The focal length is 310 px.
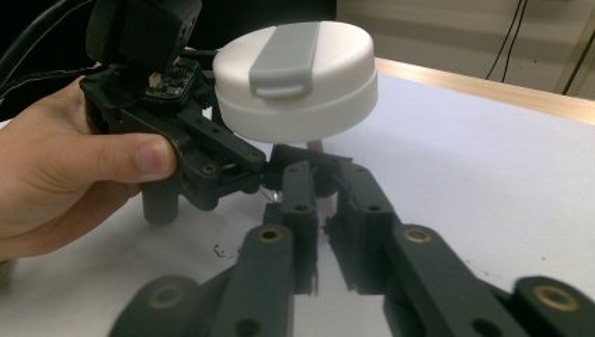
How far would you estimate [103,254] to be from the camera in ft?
0.68

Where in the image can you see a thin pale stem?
(329, 205)

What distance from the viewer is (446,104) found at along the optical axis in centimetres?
31.8

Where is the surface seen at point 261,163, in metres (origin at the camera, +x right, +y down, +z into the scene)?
(-0.015, -0.002, 0.133)

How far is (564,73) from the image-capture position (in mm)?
1121

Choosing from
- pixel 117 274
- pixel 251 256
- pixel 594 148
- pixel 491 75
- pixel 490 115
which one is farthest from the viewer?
pixel 491 75

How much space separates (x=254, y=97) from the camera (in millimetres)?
127

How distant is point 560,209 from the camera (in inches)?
7.90

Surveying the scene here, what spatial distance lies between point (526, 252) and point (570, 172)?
0.316 ft

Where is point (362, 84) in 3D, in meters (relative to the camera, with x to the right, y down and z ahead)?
(0.029, -0.036, 0.134)

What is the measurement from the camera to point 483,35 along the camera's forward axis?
1.21 metres

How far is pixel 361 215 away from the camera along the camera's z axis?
75 millimetres

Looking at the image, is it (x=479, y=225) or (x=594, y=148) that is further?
(x=594, y=148)

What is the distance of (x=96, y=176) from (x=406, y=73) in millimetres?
422

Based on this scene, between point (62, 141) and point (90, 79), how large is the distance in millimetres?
33

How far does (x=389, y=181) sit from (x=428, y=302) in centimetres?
19.2

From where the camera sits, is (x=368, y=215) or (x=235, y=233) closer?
(x=368, y=215)

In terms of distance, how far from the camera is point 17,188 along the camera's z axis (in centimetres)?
12.9
